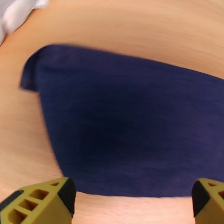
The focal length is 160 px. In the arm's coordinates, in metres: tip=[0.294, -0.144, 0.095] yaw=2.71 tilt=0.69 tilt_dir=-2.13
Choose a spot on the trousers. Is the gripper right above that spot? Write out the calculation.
Trousers: at (152, 129)
Where the gripper would land: (129, 169)
Offset right in the picture ~ 0.027 m
Offset up in the picture ~ 0.048 m
Picture right, in the arm's axes = (cos(yaw), sin(yaw)) = (cos(2.71), sin(2.71)) = (-0.908, 0.418)
Picture up, in the arm's axes = (-sin(yaw), cos(yaw)) = (-0.418, -0.908)
Move = offset right * picture right + offset up * picture up = 0.027 * (-0.908, 0.418) + 0.048 * (-0.418, -0.908) = (-0.045, -0.032) m
New position = tip + move = (0.294, -0.144) + (-0.045, -0.032) = (0.249, -0.176) m
Distance to move = sqrt((-0.045)**2 + (-0.032)**2) = 0.055 m
Lined up (within 0.02 m)? 0.055 >= 0.02, so no
